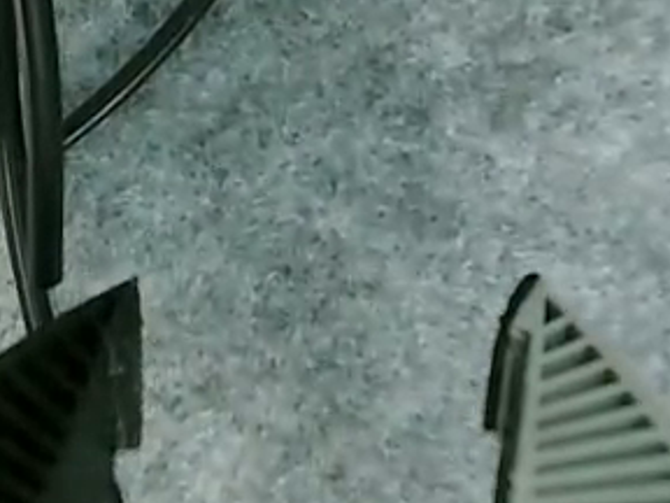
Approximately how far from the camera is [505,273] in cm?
14.3

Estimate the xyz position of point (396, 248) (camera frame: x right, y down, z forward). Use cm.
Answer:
(0.8, -0.1, 14.4)

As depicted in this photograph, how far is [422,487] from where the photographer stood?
0.496 ft

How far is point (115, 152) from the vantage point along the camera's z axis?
14.7 centimetres

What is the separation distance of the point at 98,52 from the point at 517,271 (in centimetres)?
6.4

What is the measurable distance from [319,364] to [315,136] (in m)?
0.03

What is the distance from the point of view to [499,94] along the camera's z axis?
0.14 m

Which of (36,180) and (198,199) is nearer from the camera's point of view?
(36,180)

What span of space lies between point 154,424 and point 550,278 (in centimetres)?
6.0

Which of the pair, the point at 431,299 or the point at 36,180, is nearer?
the point at 36,180

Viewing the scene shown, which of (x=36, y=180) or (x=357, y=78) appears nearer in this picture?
(x=36, y=180)

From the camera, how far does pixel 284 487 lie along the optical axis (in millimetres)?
154

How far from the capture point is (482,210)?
142 millimetres

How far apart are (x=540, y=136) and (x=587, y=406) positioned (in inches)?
1.70

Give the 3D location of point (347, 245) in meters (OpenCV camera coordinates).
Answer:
(0.002, -0.001, 0.145)

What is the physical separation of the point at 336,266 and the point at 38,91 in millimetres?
51

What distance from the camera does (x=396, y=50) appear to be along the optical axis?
0.14m

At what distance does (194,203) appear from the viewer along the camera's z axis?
0.482 ft

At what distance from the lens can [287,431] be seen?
15.2 cm

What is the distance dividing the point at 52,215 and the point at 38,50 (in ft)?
0.07

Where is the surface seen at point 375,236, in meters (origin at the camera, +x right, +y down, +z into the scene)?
(0.005, -0.002, 0.144)
